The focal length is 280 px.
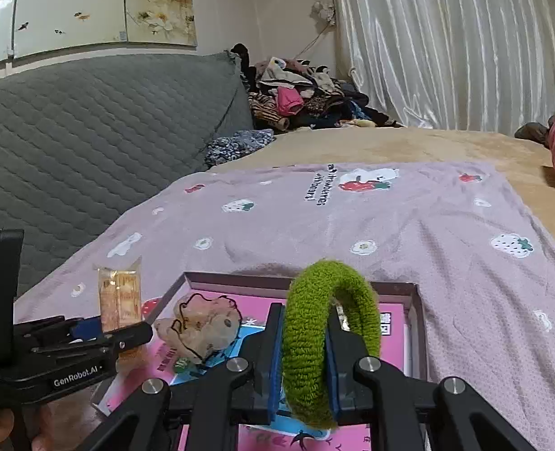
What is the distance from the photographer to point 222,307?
10.74 inches

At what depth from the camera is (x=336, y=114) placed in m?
1.662

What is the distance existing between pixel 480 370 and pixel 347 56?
8.095 ft

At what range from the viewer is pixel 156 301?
375 millimetres

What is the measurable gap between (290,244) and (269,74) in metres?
1.686

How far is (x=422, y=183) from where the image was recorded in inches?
21.70

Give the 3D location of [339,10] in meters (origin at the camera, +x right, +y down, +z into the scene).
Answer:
(0.472, -1.872, 1.823)

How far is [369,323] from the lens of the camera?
0.425 ft

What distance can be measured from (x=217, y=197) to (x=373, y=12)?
2.215 metres

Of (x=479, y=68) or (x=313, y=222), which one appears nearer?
(x=313, y=222)

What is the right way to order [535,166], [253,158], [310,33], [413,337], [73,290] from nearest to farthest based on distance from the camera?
1. [413,337]
2. [73,290]
3. [535,166]
4. [253,158]
5. [310,33]

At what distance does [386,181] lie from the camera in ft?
1.963

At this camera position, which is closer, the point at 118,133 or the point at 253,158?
the point at 118,133

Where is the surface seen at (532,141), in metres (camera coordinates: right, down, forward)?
(1.255, -0.451, 0.900)

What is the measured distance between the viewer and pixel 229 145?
3.829 feet

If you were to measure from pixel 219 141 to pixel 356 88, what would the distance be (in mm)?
1458

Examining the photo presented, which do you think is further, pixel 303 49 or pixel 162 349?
pixel 303 49

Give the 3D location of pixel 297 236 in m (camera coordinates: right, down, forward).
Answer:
(0.033, 0.017, 0.445)

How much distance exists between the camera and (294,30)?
211.4 centimetres

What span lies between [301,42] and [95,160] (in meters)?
2.196

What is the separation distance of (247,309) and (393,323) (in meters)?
0.173

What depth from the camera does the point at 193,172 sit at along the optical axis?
1.120 meters

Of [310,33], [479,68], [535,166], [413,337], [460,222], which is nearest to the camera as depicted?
[413,337]
